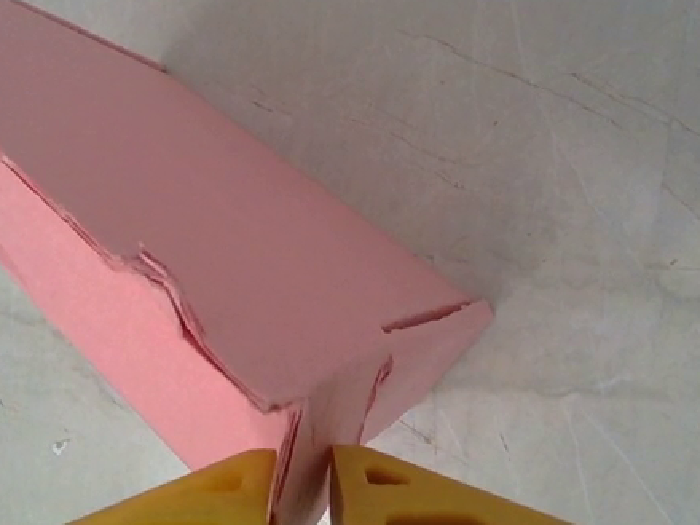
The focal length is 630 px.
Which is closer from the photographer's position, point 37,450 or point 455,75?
point 455,75

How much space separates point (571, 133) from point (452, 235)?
4.5 centimetres

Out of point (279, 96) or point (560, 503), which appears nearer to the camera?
point (560, 503)

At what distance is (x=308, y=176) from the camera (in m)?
0.22

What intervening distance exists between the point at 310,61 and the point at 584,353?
5.05 inches

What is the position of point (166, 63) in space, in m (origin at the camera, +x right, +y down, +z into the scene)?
(-0.071, -0.077, 0.235)

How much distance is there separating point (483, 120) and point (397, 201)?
3.6 cm

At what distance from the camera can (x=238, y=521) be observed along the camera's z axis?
0.224 feet

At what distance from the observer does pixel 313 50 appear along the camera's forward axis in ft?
0.70

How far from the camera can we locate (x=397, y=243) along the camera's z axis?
0.670 feet

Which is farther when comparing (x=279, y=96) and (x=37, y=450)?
(x=37, y=450)

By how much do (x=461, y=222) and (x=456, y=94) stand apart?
1.57 inches

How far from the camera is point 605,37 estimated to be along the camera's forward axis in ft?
0.60

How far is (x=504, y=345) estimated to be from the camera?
0.20m

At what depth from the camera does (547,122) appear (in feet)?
0.62

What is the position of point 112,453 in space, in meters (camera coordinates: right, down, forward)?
(-0.097, 0.078, 0.249)

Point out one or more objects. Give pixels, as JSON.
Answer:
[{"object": "paper box", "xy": [192, 246]}]

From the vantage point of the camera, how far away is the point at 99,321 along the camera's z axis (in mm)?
117
